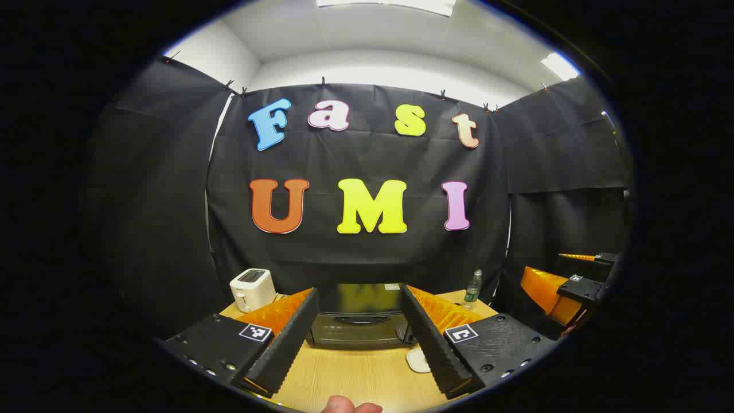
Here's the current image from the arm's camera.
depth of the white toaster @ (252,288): 47cm
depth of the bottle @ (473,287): 53cm
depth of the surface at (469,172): 83cm
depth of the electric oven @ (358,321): 34cm
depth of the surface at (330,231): 81cm
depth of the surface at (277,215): 78cm
